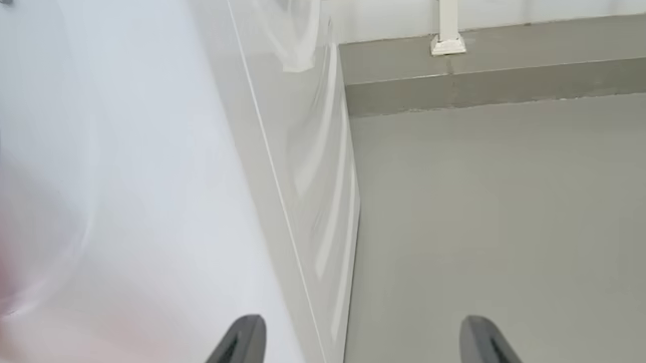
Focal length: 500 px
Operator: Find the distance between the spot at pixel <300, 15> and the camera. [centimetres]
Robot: 49.3 cm.
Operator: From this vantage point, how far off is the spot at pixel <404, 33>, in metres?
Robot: Close to 1.296 m.
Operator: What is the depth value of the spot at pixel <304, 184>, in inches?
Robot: 17.6 in or so.
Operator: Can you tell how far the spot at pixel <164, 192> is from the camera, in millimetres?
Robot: 308 mm or so.
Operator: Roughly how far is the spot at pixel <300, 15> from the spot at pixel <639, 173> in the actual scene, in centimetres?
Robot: I get 64.5 cm.
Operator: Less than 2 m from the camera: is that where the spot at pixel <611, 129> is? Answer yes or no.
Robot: yes
